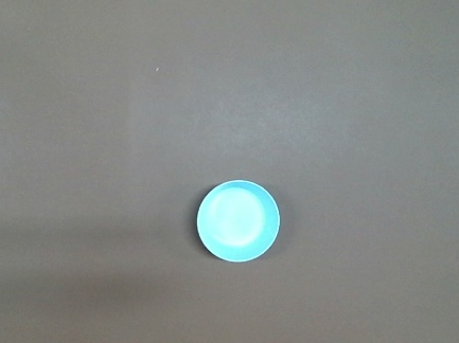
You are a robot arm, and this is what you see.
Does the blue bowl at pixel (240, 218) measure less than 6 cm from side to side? no
